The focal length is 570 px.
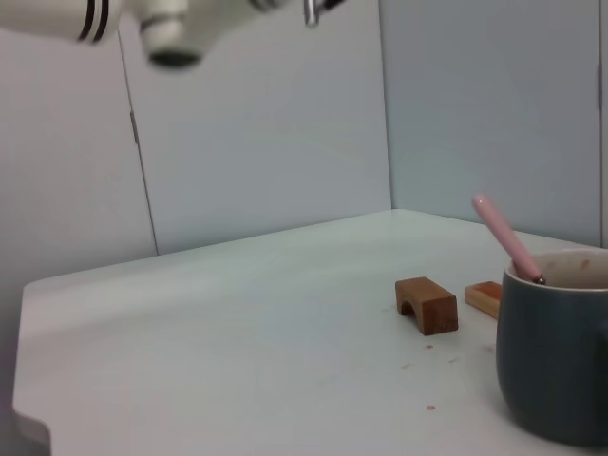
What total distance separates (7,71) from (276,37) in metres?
0.37

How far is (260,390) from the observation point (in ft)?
1.32

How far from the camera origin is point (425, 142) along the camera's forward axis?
89.3 centimetres

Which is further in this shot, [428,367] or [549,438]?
[428,367]

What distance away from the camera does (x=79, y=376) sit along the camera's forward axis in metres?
0.46

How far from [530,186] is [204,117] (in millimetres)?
464

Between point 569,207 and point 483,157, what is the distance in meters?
0.14

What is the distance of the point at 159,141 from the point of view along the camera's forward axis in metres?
0.83

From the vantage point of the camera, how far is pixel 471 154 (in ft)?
2.67

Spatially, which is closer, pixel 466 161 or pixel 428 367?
pixel 428 367

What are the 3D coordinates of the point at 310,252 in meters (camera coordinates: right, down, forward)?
(0.000, 0.031, 0.770)

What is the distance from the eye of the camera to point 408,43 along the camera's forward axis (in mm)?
873

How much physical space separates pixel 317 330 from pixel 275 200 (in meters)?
0.44

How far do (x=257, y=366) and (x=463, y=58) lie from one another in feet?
1.78

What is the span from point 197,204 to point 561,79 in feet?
1.71

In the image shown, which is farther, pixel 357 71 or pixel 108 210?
pixel 357 71

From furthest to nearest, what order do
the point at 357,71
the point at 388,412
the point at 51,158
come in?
the point at 357,71 > the point at 51,158 > the point at 388,412

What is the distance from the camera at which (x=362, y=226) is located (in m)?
0.90

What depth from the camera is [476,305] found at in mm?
510

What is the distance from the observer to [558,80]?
0.67 meters

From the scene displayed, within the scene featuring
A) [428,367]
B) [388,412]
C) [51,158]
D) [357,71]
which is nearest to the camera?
[388,412]

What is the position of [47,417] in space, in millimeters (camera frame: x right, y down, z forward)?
(-179, 129, 397)

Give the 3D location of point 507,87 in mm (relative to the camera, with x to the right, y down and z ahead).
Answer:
(249, -179, 733)
